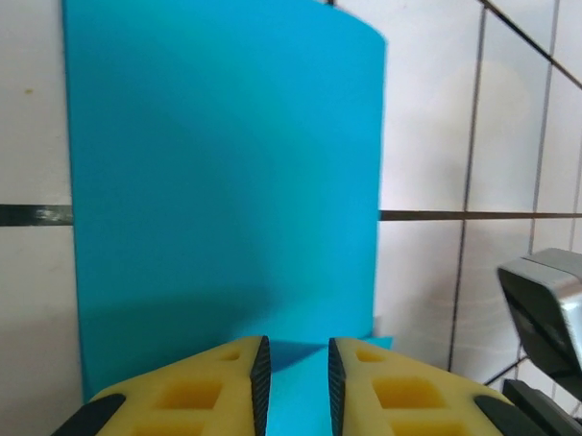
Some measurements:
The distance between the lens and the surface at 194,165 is 8.9 centimeters.
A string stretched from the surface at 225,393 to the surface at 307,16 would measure 9.6 centimeters.
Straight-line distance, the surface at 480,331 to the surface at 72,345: 20.3 centimeters.
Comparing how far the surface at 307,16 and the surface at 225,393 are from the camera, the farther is the surface at 307,16.
